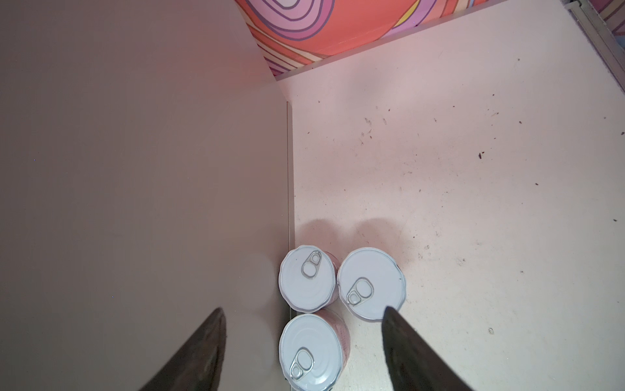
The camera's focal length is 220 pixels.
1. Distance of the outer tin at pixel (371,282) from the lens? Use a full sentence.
The outer tin at pixel (371,282) is at a depth of 9.8 in.
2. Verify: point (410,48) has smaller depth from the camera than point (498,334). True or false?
false
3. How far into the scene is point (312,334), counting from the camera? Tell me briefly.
Point (312,334) has a depth from the camera of 9.9 in.
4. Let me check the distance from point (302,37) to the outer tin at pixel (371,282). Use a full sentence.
The distance from point (302,37) to the outer tin at pixel (371,282) is 17.7 in.
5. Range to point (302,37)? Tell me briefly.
Measured from the camera, point (302,37) is 17.7 in away.
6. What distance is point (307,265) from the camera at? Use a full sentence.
The distance between the camera and point (307,265) comes out to 11.0 in.
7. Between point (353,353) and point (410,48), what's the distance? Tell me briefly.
Between point (353,353) and point (410,48), the distance is 18.8 in.
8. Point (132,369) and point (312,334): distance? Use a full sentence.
In the real scene, point (132,369) and point (312,334) are separated by 7.2 in, point to point.
